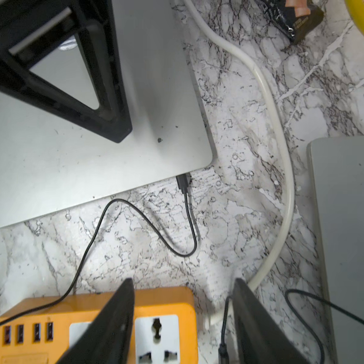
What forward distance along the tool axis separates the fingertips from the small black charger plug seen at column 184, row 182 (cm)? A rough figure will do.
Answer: 11 cm.
